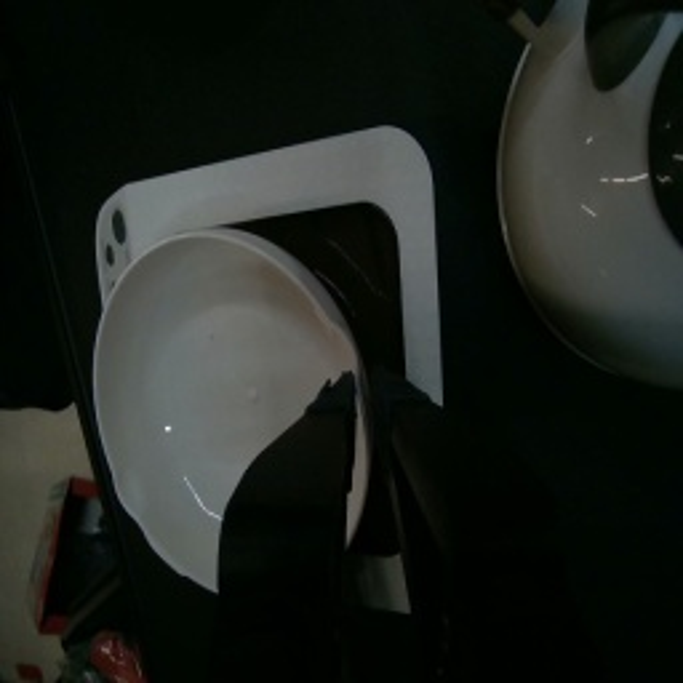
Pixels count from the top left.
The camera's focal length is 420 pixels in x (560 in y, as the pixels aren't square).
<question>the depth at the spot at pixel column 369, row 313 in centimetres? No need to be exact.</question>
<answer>~18 cm.</answer>
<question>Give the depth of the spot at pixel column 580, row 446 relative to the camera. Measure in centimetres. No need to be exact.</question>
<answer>~16 cm.</answer>
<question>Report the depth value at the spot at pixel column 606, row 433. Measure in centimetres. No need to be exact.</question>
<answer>~16 cm.</answer>
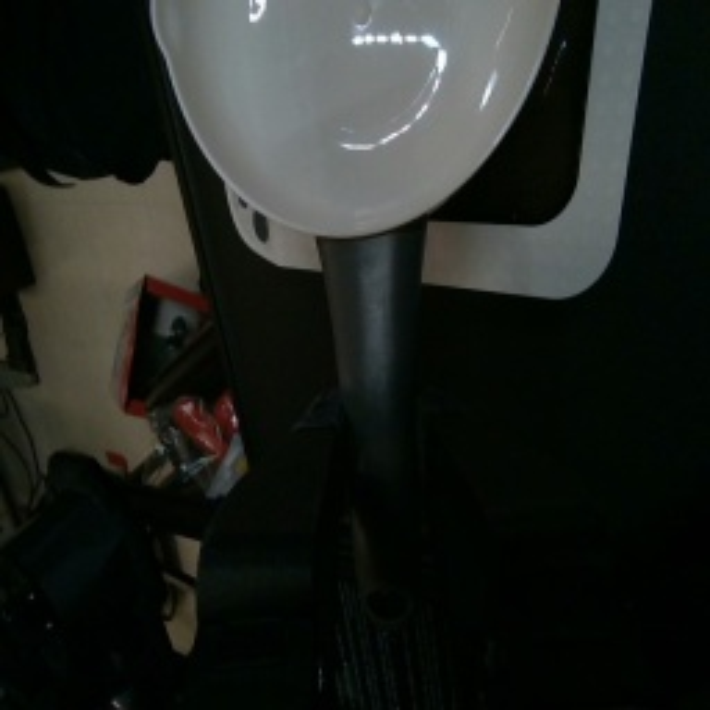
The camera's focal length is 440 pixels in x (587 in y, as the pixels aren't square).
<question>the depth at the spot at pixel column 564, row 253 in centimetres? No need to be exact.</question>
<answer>~16 cm.</answer>
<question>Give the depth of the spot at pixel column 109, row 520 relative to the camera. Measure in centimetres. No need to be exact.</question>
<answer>~41 cm.</answer>
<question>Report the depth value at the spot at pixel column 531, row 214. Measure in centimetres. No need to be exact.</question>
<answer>~16 cm.</answer>
